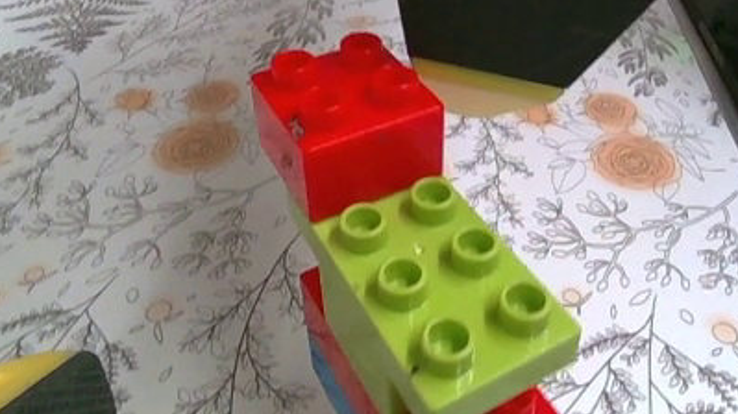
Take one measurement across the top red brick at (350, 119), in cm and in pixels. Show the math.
Real size ≈ 3.4 cm
Opposite edges: (326, 53), (380, 196)
Size in the image = √((380 − 326)² + (196 − 53)²) = 153 px
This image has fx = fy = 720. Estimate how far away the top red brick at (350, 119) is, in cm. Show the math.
Distance = focal length × real size ÷ size in the image = 720 × 3.4 ÷ 153 = 16.0 cm
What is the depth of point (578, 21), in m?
0.149
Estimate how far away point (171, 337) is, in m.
0.249
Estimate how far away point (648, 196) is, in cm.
31.3
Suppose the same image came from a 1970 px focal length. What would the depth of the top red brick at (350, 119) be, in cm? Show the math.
Distance = focal length × real size ÷ size in the image = 1970 × 3.4 ÷ 153 = 43.8 cm
